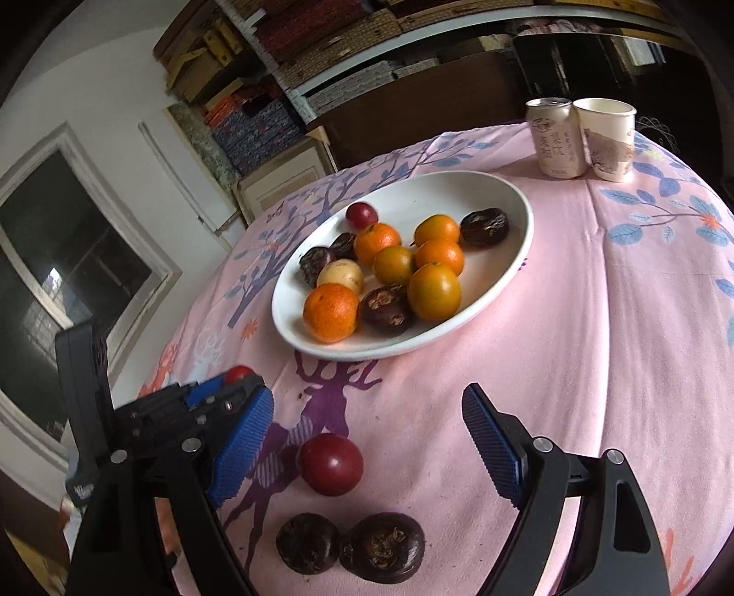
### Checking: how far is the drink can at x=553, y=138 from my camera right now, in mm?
207

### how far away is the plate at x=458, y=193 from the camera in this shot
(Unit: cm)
28.1

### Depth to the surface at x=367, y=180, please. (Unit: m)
0.466

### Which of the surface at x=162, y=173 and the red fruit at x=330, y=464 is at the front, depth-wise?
red fruit at x=330, y=464

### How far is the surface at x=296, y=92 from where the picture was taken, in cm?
92.5

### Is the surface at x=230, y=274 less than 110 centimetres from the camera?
Yes.

